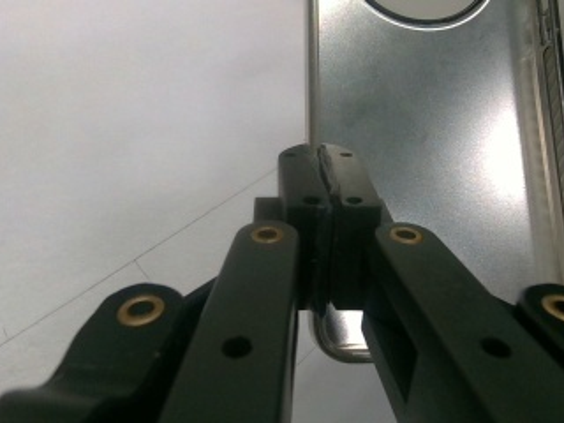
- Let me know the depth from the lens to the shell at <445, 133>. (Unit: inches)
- 4.9 in
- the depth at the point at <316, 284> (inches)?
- 3.4 in
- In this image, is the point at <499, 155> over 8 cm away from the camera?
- Yep
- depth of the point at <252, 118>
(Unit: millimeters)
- 266 mm
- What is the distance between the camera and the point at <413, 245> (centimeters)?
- 7.3 cm
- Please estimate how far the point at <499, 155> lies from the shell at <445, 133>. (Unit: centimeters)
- 1.9 cm
